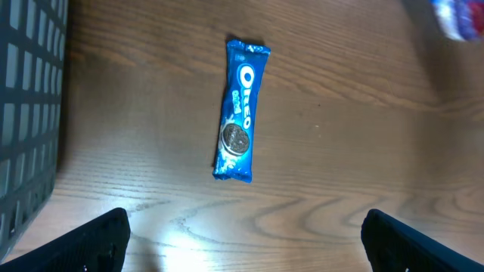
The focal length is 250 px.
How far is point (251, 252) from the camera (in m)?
0.403
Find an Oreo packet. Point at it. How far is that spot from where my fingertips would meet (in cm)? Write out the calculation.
Where the fingertips would meet: at (241, 223), depth ≈ 9.5 cm
Oreo packet: at (247, 56), depth ≈ 34.2 cm
Forward = object depth − fingertip depth = 34.2 − 9.5 = 24.7 cm
Right of the fingertips ≈ 0.6 cm
Down from the fingertips ≈ -14.6 cm
Total distance = √(forward² + right² + down²) = √(24.7² + 0.6² + (-14.6)²) = 28.7 cm
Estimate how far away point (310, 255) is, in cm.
44.2
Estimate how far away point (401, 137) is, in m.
0.486
